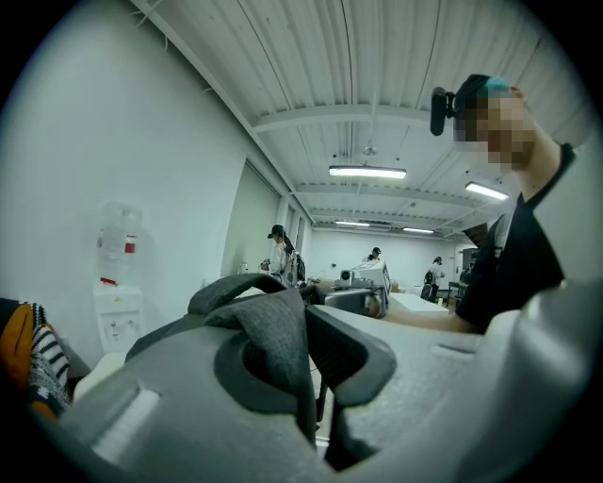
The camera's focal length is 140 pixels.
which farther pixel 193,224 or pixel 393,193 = pixel 393,193
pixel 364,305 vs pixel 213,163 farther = pixel 213,163
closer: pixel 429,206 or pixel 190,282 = pixel 190,282
